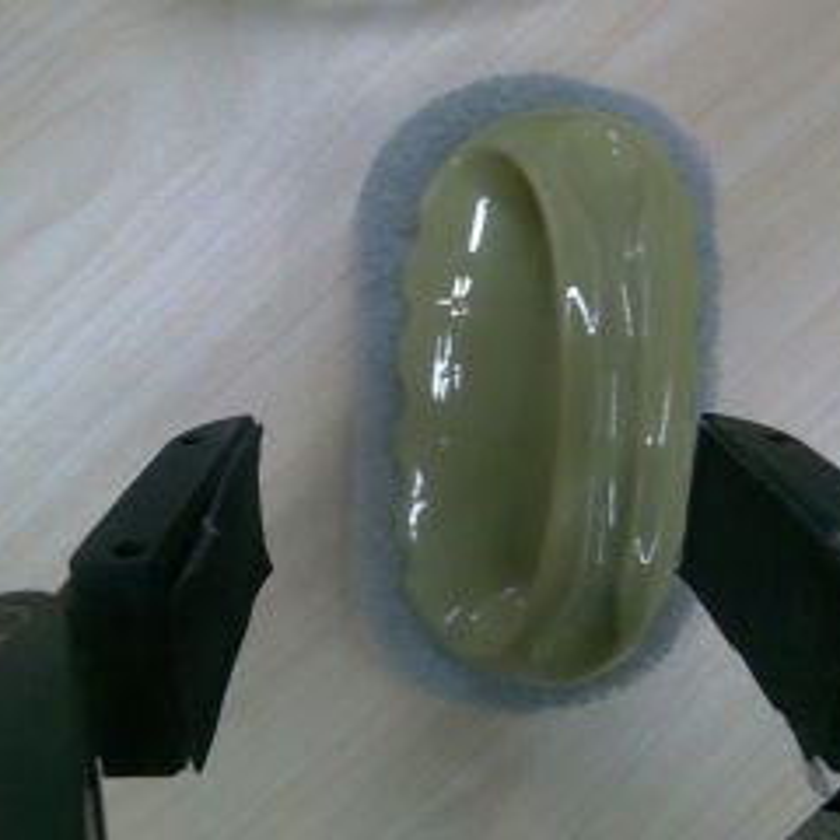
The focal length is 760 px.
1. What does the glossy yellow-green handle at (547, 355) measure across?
Around 5.3 cm across.
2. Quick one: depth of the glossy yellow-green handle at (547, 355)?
It's 13.9 cm away.
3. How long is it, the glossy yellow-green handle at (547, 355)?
I'd say 10.7 cm.
